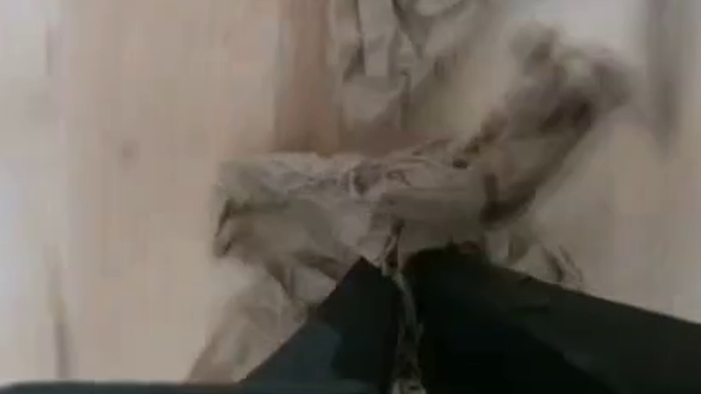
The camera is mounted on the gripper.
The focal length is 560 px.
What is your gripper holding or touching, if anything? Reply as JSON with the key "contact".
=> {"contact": "crumpled beige material with dark strands"}
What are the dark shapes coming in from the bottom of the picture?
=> They are the black fingers of your gripper.
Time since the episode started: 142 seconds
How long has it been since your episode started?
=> It has been 142 seconds since the episode started.
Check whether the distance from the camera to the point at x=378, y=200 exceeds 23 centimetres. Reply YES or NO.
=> NO
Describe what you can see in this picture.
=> A blurry view shows crumpled beige material with dark marks or strands at the tips of black gripper fingers, over a pale surface.
